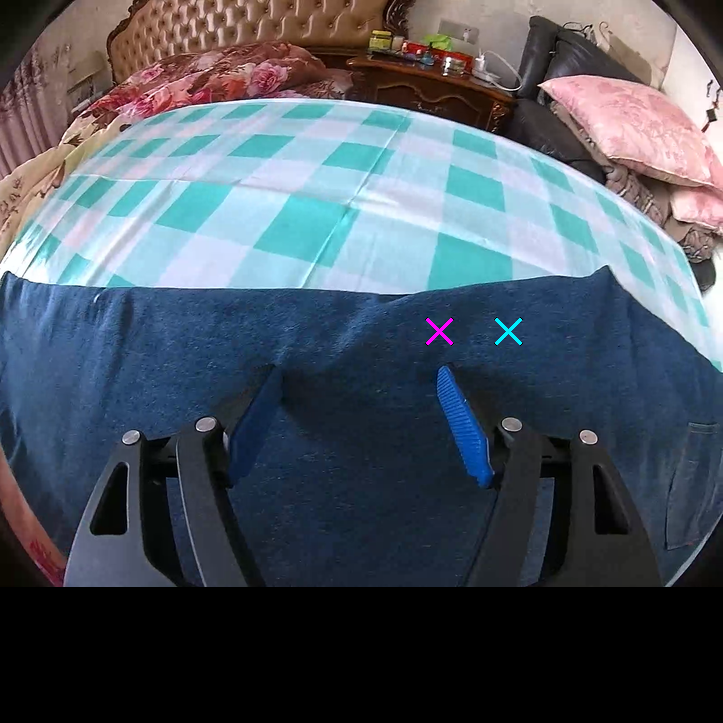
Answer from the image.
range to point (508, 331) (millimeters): 124
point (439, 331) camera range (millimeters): 124
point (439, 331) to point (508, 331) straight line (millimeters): 36
